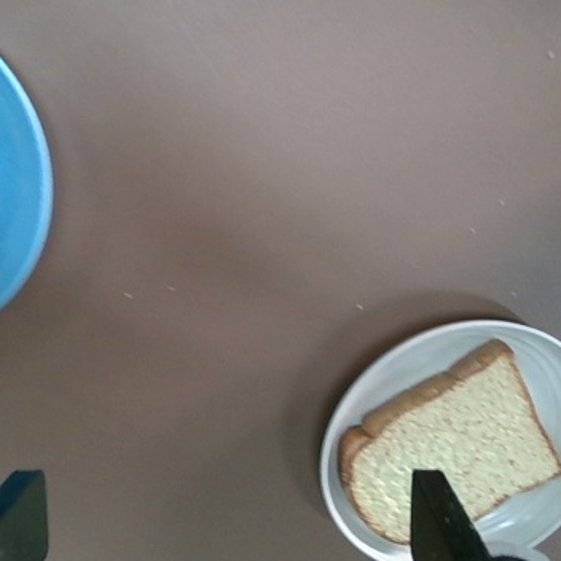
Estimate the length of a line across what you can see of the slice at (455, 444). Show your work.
Physical span ≈ 14.3 cm
Opposite edges: (350, 500), (532, 404)
Span in pixels = √((532 − 350)² + (500 − 404)²) = 206 px
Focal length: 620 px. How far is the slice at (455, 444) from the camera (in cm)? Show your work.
Distance = focal length × physical span ÷ span in pixels = 620 × 14.3 ÷ 206 = 43.0 cm
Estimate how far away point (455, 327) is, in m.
0.389
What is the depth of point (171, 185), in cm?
36.6
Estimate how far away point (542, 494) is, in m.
0.448
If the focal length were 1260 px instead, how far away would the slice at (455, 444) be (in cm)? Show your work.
Distance = focal length × physical span ÷ span in pixels = 1260 × 14.3 ÷ 206 = 87.5 cm
